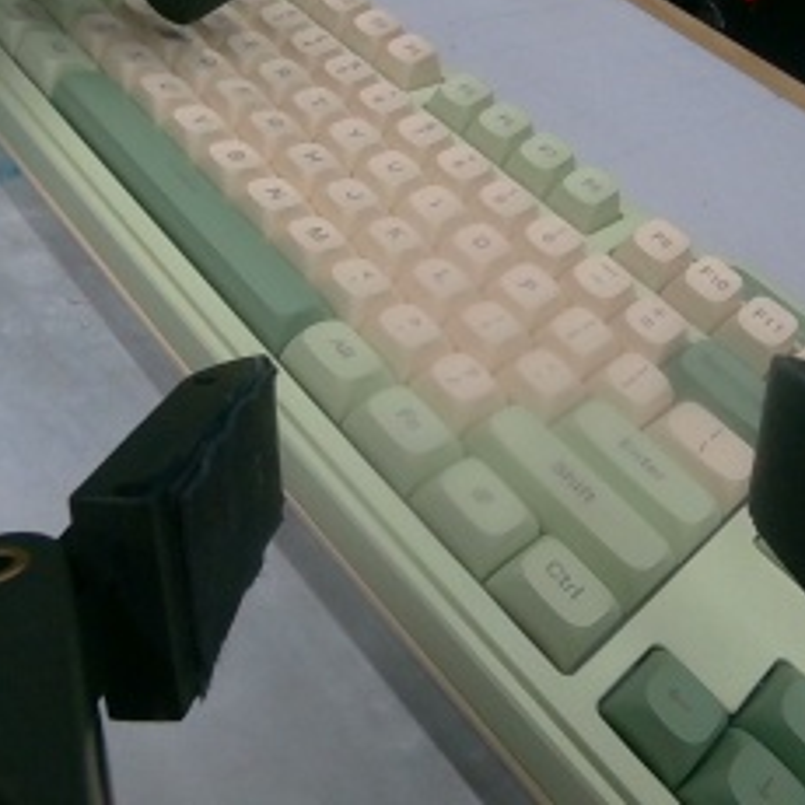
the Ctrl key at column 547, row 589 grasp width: 2.2 centimetres
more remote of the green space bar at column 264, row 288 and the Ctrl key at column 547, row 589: The green space bar
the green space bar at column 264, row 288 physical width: 1.6 centimetres
